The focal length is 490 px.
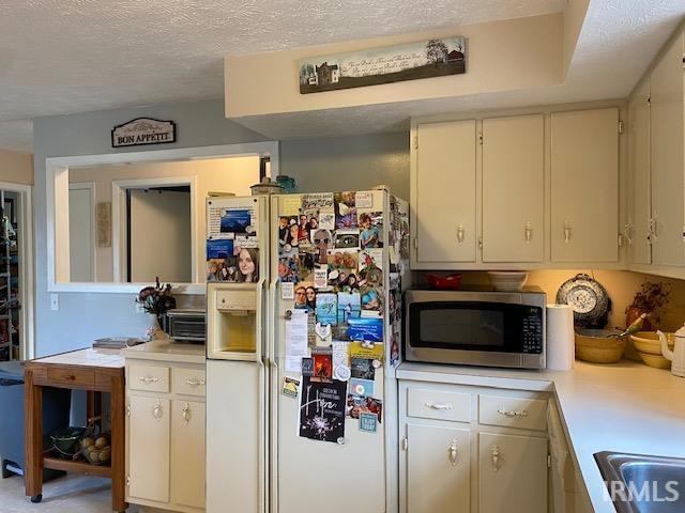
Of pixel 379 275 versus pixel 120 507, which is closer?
pixel 379 275

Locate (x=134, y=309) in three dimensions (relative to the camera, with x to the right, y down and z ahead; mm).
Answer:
(-1436, 365, 3396)

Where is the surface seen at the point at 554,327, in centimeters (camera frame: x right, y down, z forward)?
(98, 33, 228)

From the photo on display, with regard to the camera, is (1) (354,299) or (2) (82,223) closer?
(1) (354,299)

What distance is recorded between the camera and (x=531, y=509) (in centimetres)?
212

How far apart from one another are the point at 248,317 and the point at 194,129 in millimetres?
1458

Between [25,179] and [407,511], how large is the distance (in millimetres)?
4746

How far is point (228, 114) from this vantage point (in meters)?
2.49

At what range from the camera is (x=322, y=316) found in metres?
2.17

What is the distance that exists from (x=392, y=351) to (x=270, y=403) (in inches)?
24.4

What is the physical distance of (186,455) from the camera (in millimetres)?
2555

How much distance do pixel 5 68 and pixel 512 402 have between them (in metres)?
3.07

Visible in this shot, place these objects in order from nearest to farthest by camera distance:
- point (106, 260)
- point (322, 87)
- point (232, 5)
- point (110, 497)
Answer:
point (232, 5) → point (322, 87) → point (110, 497) → point (106, 260)

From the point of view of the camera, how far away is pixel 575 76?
1.98 m

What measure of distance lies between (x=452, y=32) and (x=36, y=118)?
3.10 meters

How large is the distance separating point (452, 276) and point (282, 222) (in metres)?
0.91

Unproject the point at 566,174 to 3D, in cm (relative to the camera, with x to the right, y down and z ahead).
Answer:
(105, -38, 231)

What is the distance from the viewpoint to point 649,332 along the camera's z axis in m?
2.38

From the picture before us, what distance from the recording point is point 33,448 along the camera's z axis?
2850mm

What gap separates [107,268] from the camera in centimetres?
455

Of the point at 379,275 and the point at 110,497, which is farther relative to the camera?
the point at 110,497

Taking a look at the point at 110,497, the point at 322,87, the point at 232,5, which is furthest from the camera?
the point at 110,497

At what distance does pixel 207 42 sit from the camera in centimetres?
228
